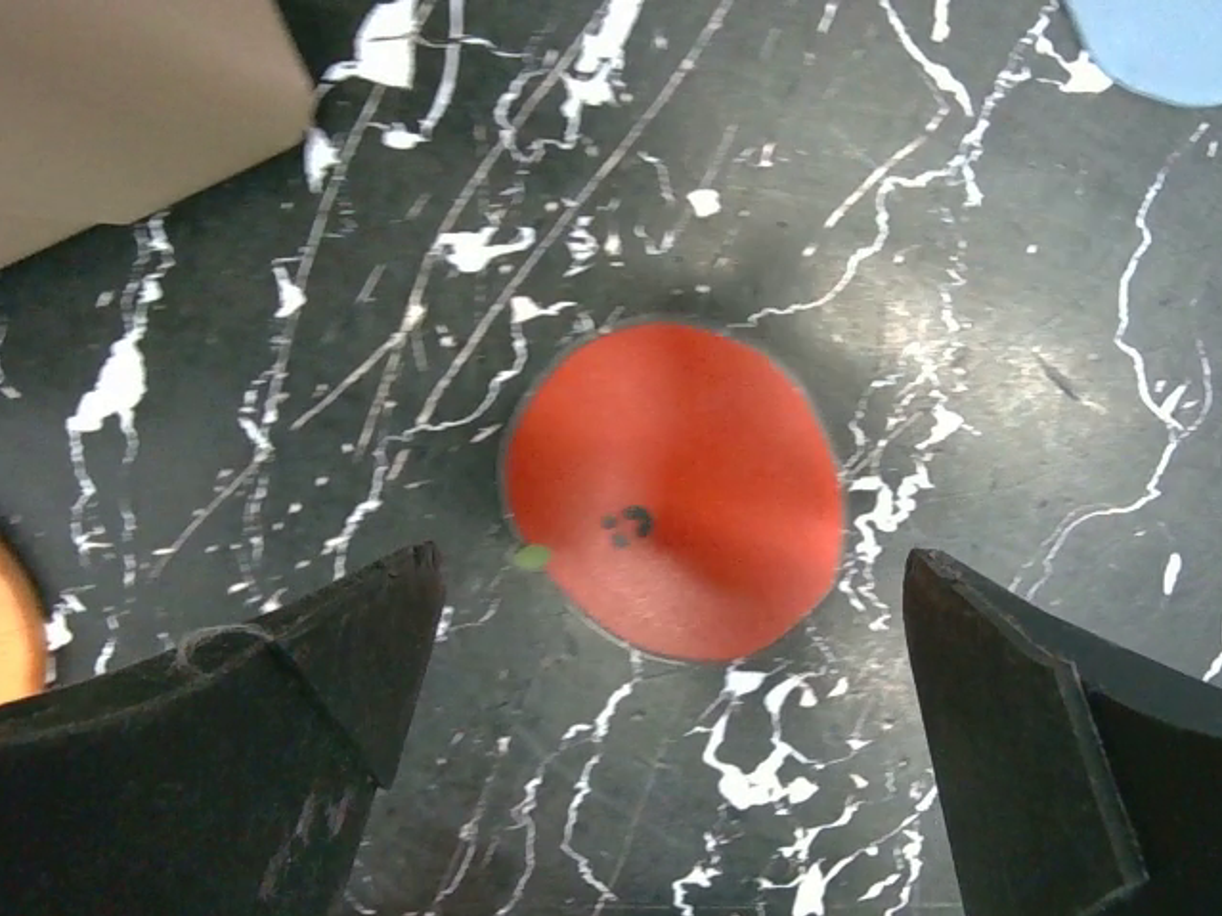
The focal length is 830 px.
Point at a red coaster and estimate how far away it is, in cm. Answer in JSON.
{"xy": [670, 467], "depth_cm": 20.1}
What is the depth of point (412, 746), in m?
0.221
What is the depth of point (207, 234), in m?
0.197
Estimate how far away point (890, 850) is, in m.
0.219
